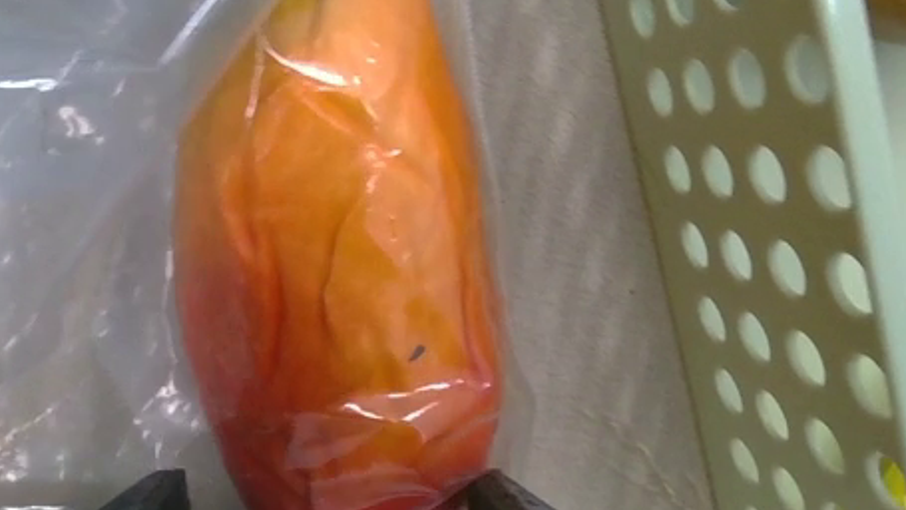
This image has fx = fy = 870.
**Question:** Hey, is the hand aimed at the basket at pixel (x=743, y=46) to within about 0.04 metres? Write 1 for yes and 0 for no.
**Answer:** 0

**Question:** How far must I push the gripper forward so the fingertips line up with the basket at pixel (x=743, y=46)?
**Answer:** Approximately 3.0 centimetres.

